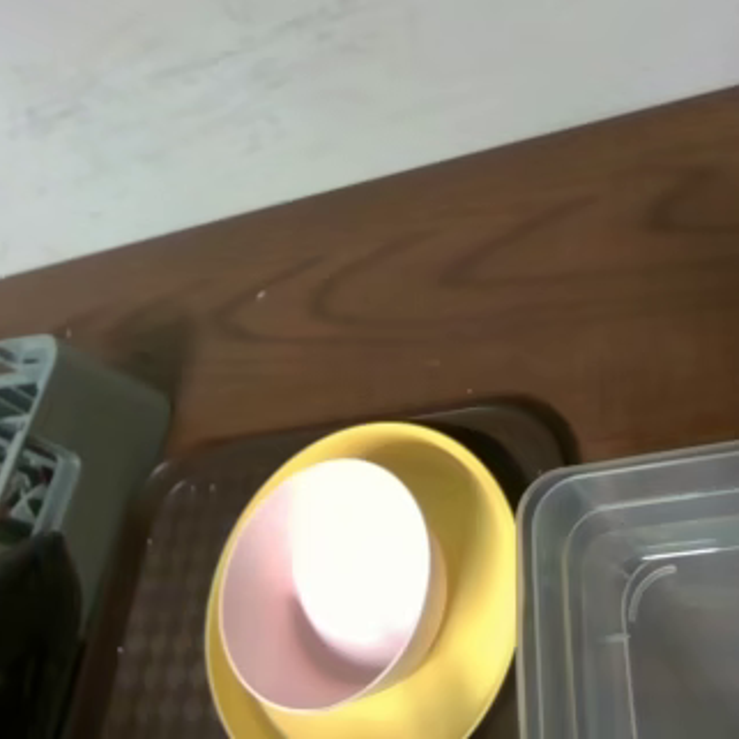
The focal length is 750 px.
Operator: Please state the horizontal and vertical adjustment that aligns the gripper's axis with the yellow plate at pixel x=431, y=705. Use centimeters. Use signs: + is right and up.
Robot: -0.2, -23.3
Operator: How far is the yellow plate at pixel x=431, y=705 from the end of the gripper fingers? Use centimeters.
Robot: 28.7
